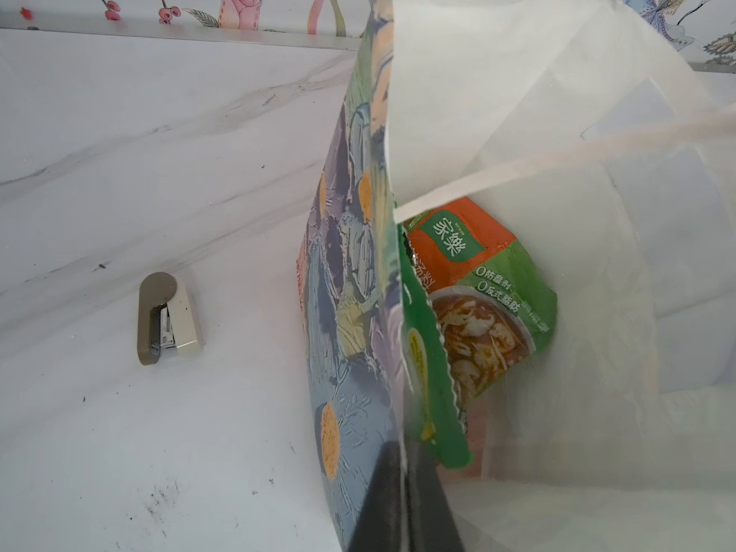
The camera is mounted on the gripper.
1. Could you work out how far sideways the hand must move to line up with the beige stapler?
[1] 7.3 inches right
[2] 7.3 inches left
[2]
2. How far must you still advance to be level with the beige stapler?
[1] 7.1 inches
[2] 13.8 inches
[1]
